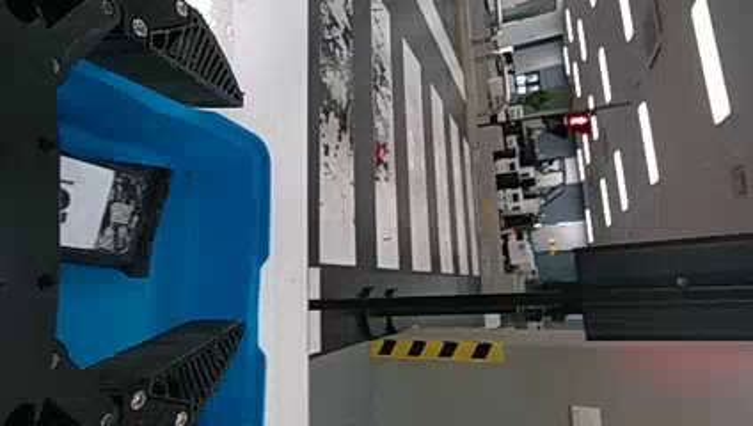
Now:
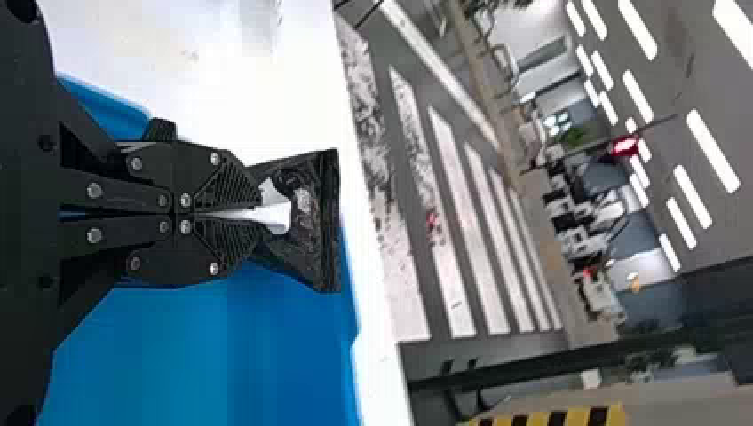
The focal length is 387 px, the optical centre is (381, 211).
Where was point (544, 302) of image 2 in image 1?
[469, 250]
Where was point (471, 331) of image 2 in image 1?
[395, 264]
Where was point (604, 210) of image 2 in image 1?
[545, 177]
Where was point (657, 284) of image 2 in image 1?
[570, 252]
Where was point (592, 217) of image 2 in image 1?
[533, 181]
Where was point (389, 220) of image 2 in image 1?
[338, 149]
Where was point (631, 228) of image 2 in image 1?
[564, 197]
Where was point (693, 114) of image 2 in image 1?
[643, 106]
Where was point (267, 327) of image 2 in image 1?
[187, 242]
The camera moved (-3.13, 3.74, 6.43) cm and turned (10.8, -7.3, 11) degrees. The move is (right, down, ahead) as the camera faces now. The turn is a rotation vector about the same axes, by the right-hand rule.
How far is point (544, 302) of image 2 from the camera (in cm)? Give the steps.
In image 1: (469, 250)
Lens distortion: small
With the camera's turn undone = (469, 250) rotated by (-10.8, 7.3, -11) degrees = (540, 305)
Parallax in x = 540 − 544 = -4 px, too small to triangulate
Estimated depth ≈ 507.4 cm
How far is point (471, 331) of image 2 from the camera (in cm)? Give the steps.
In image 1: (395, 264)
Lens distortion: small
With the camera's turn undone = (395, 264) rotated by (-10.8, 7.3, -11) degrees = (464, 333)
Parallax in x = 464 − 471 = -7 px, too small to triangulate
Estimated depth ≈ 270.7 cm
